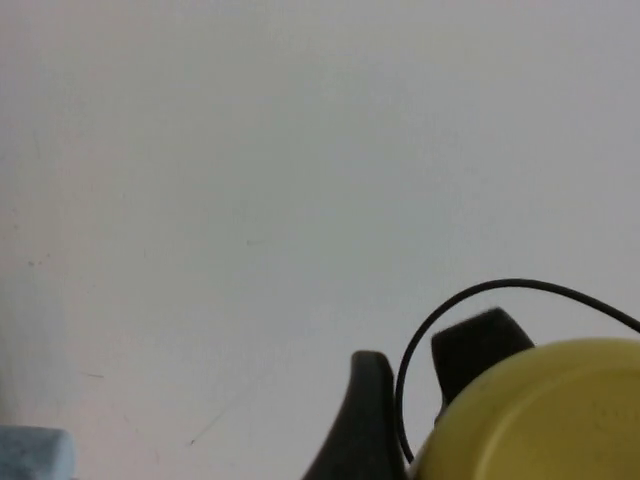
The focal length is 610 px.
Prompt: How far off is the point at [191, 99] from whoever took this picture? I need it in cm. Reply in plain English.
Response: 45.5 centimetres.

Prompt: How far off is the point at [476, 96] from whoever took this picture? I need it in cm. Reply in plain English.
Response: 44.9 centimetres.

Prompt: How far off is the point at [486, 106] from whoever took this picture? I need it in cm. Reply in plain English.
Response: 45.0 centimetres.

Prompt: How far off is the point at [510, 20] from whoever took this picture? I need it in cm. Reply in plain English.
Response: 44.3 centimetres.

